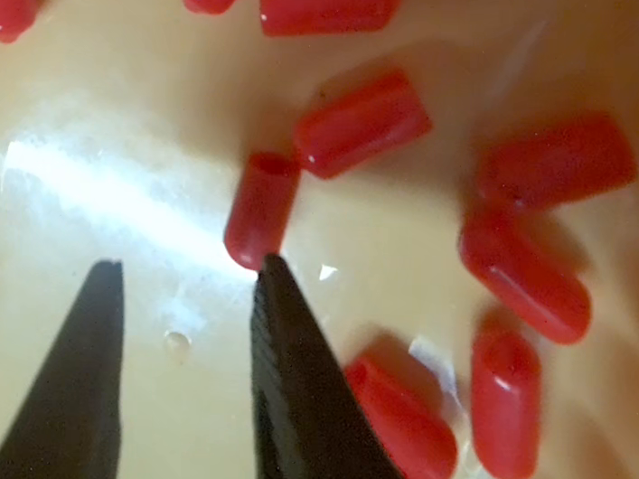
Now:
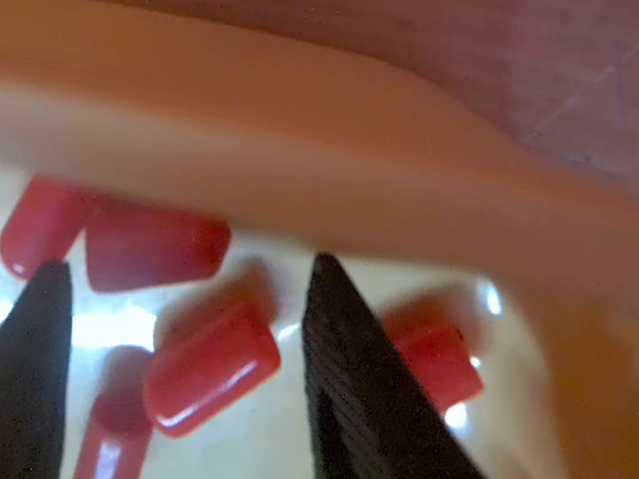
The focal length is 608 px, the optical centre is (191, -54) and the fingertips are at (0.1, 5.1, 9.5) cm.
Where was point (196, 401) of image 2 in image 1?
[338, 153]
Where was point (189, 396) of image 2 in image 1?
[331, 146]
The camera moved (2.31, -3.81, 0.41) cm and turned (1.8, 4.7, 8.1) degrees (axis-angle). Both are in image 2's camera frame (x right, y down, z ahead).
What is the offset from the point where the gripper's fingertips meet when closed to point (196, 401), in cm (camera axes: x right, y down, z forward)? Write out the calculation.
Match in image 1: (338, 153)
Lens distortion: small
Corrected for the turn = (338, 153) rotated by (-1.8, -4.7, -8.1) degrees = (316, 151)
Parallax in y = 151 − 401 = -250 px
Pixels from centre = 151 − (-54) = 205 px
Depth = (focal length × move down − pixels from centre × move ahead) / parallax = (608 × (-3.81) − 205 × 0.41) / (-250) = (-2316.48 − 84.05) / (-250) = -2400.53 / (-250) = 9.6 cm
Right of the camera ≈ 0.1 cm
Down from the camera ≈ 6.7 cm
Offset = (right, down, depth) − fingertips = (0.1, 6.7, 9.6) − (0.1, 5.1, 9.5) = (0.0, 1.6, 0.1) cm
Is that point where the fingertips would close? maybe
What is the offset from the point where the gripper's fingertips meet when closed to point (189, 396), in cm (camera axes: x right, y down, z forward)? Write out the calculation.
Match in image 1: (331, 146)
Lens distortion: small
Corrected for the turn = (331, 146) rotated by (-1.8, -4.7, -8.1) degrees = (308, 146)
Parallax in y = 146 − 396 = -250 px
Pixels from centre = 146 − (-54) = 200 px
Depth = (focal length × move down − pixels from centre × move ahead) / parallax = (608 × (-3.81) − 200 × 0.41) / (-250) = (-2316.48 − 82) / (-250) = -2398.48 / (-250) = 9.6 cm
Right of the camera ≈ 0.0 cm
Down from the camera ≈ 6.6 cm
Offset = (right, down, depth) − fingertips = (0.0, 6.6, 9.6) − (0.1, 5.1, 9.5) = (-0.1, 1.5, 0.1) cm
Is that point where the fingertips would close? maybe
